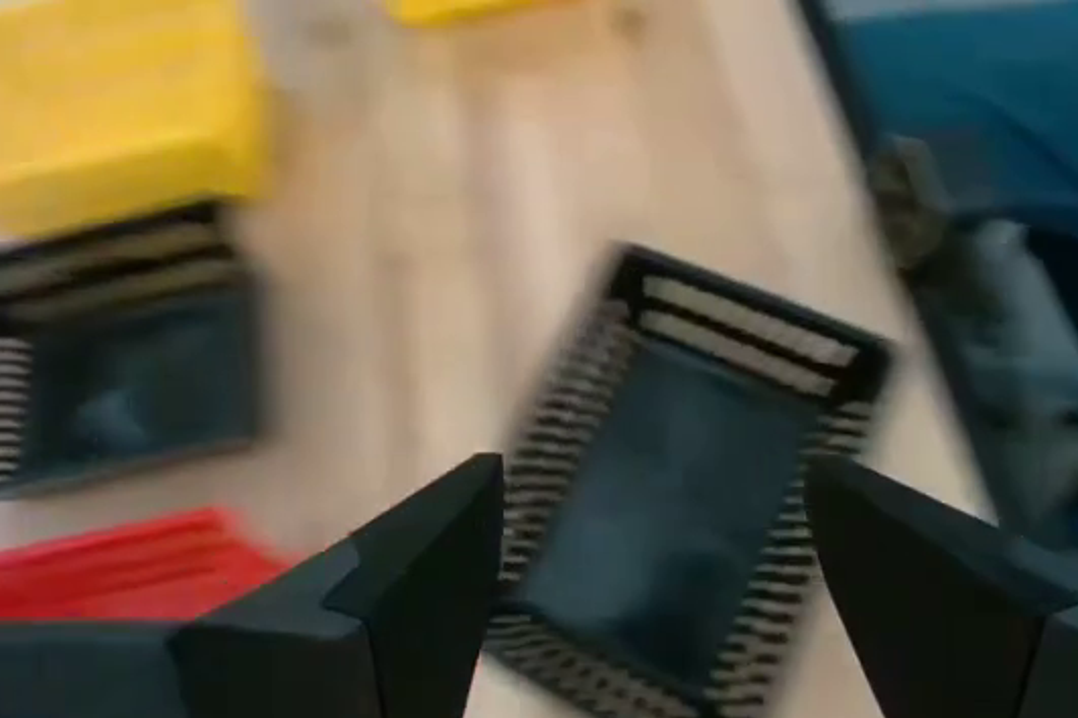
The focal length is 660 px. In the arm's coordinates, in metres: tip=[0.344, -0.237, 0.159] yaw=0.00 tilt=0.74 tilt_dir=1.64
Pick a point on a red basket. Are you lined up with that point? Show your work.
Red basket: pixel (163, 568)
Spot straight below the gripper: (644, 573)
Gap right in the image ≈ -0.189 m
Gap up in the image ≈ 0.001 m
Image right, in the arm's axes = (cos(yaw), sin(yaw)) = (cos(0.00), sin(0.00)) = (1.000, 0.000)
Image up, in the arm's axes = (-sin(yaw), cos(yaw)) = (0.000, 1.000)
Move = gap right * image right + gap up * image up = -0.189 * (1.000, 0.000) + 0.001 * (0.000, 1.000) = (-0.189, 0.001) m
New position = tip + move = (0.344, -0.237) + (-0.189, 0.001) = (0.155, -0.236) m
Distance to move = sqrt((-0.189)^2 + 0.001^2) = 0.189 m
Lined up (within 0.02 m)? 0.189 >= 0.02, so no
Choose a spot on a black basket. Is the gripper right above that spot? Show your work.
Black basket: pixel (100, 321)
Spot straight below the gripper: (644, 573)
Gap right in the image ≈ -0.262 m
Gap up in the image ≈ 0.120 m
Image right, in the arm's axes = (cos(yaw), sin(yaw)) = (cos(0.00), sin(0.00)) = (1.000, 0.000)
Image up, in the arm's axes = (-sin(yaw), cos(yaw)) = (0.000, 1.000)
Move = gap right * image right + gap up * image up = -0.262 * (1.000, 0.000) + 0.120 * (0.000, 1.000) = (-0.262, 0.120) m
New position = tip + move = (0.344, -0.237) + (-0.262, 0.120) = (0.082, -0.117) m
Distance to move = sqrt((-0.262)^2 + 0.120^2) = 0.288 m
Lined up (within 0.02 m)? 0.288 >= 0.02, so no
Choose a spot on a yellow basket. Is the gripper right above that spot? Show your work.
Yellow basket: pixel (100, 92)
Spot straight below the gripper: (644, 573)
Gap right in the image ≈ -0.284 m
Gap up in the image ≈ 0.248 m
Image right, in the arm's axes = (cos(yaw), sin(yaw)) = (cos(0.00), sin(0.00)) = (1.000, 0.000)
Image up, in the arm's axes = (-sin(yaw), cos(yaw)) = (0.000, 1.000)
Move = gap right * image right + gap up * image up = -0.284 * (1.000, 0.000) + 0.248 * (0.000, 1.000) = (-0.284, 0.248) m
New position = tip + move = (0.344, -0.237) + (-0.284, 0.248) = (0.060, 0.011) m
Distance to move = sqrt((-0.284)^2 + 0.248^2) = 0.377 m
Lined up (within 0.02 m)? 0.377 >= 0.02, so no
